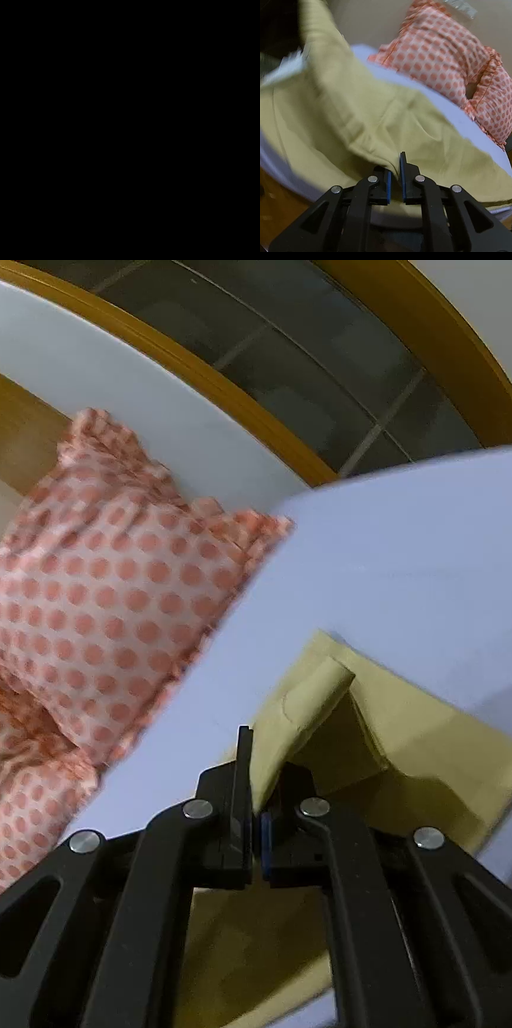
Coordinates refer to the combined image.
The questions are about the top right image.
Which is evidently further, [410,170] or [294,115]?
[294,115]

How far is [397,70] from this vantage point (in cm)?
40.6

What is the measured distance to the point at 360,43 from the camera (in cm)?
54.7

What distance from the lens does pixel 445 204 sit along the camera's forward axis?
0.187ft

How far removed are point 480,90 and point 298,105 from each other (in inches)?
28.85

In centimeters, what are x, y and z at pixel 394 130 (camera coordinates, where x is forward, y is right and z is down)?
(16.8, 1.2, 0.6)

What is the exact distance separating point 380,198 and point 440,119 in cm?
23.5

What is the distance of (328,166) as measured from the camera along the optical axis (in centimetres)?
11.1

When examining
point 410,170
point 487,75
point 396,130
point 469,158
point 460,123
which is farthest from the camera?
point 487,75

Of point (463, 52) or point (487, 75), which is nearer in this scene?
point (463, 52)

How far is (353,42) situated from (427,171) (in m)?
0.72

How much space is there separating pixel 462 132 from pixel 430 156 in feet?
0.74

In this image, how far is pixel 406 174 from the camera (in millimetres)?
80

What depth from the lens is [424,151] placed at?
18.0 cm

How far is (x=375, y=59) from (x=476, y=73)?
0.51 metres

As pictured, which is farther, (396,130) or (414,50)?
(414,50)

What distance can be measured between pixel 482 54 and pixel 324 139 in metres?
0.69

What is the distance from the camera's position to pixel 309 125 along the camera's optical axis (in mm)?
118

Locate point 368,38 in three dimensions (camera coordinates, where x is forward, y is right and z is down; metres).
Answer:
(0.523, -0.106, -0.479)

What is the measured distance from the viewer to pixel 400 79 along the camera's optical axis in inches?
14.52

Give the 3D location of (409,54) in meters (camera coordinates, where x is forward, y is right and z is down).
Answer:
(0.380, 0.080, -0.264)

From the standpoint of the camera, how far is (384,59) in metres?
0.41

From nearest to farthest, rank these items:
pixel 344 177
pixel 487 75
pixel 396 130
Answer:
1. pixel 344 177
2. pixel 396 130
3. pixel 487 75
